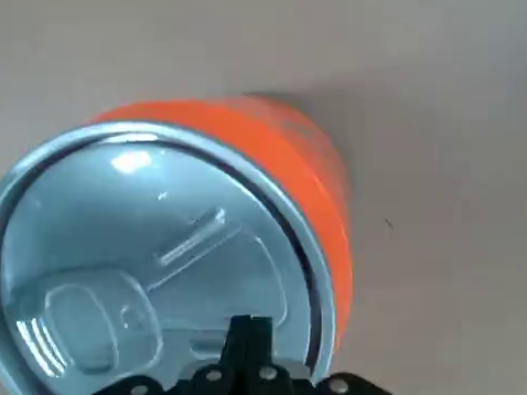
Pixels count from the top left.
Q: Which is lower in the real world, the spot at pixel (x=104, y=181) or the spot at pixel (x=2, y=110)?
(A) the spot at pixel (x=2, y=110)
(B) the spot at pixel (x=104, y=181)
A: (A)
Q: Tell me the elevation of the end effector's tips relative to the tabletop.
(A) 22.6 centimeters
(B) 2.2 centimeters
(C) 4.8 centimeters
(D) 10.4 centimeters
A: (A)
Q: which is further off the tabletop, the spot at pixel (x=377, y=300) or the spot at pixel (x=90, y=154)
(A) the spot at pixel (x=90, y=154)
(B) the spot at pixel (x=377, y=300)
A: (A)
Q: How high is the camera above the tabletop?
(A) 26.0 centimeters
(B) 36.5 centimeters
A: (B)
